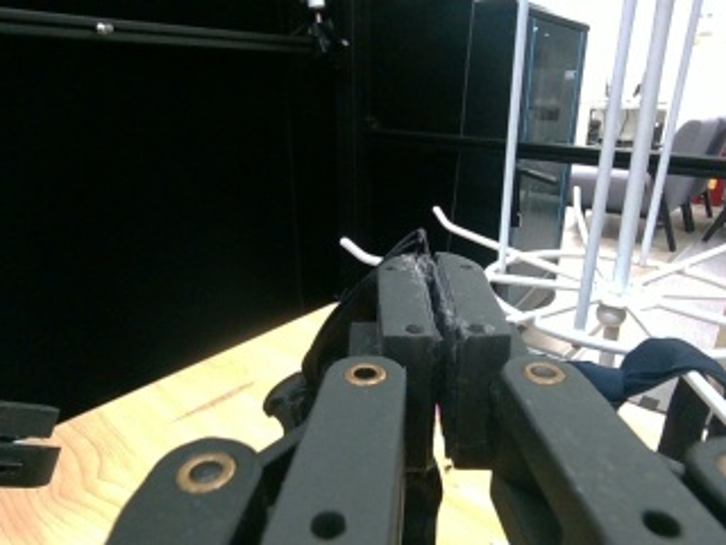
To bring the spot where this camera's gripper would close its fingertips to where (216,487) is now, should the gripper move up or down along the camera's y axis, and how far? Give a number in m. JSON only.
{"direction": "down", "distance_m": 0.017}

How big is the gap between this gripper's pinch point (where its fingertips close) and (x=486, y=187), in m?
1.353

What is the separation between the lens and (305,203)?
4.842 feet

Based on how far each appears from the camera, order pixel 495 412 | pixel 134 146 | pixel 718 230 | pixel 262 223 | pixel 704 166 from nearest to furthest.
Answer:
pixel 495 412 → pixel 704 166 → pixel 134 146 → pixel 262 223 → pixel 718 230

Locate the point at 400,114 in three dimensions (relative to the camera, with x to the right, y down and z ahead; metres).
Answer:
(0.109, -0.451, 1.405)

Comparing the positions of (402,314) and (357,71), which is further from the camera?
(357,71)

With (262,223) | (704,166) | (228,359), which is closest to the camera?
(228,359)

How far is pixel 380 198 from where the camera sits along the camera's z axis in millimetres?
1496

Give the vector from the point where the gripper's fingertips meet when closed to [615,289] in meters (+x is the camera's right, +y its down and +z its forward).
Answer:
(0.078, 0.000, 0.063)

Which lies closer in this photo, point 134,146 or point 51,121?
point 51,121

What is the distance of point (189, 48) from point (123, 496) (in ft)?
3.414

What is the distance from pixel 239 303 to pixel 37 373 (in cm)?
49.2

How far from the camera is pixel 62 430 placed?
431mm

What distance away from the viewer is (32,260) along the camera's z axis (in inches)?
39.36

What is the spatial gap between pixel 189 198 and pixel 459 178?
0.699 metres

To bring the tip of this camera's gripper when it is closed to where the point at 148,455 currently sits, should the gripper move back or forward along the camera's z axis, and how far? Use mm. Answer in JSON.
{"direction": "forward", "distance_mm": 286}

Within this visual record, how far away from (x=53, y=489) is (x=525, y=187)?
4.763 ft

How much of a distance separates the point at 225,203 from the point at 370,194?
0.446 meters

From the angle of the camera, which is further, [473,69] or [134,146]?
[473,69]

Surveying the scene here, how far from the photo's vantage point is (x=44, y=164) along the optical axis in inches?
38.31

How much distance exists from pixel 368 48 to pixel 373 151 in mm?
282

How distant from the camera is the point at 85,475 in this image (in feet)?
1.241

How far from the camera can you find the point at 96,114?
1019 mm

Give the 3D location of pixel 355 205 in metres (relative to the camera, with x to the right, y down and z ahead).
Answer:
(-0.022, -0.204, 1.508)

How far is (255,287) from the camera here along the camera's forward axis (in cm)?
141.9

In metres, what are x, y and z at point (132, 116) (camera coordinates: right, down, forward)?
(-0.489, -0.331, 1.070)

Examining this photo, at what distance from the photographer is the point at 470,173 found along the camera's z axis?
4.438 ft
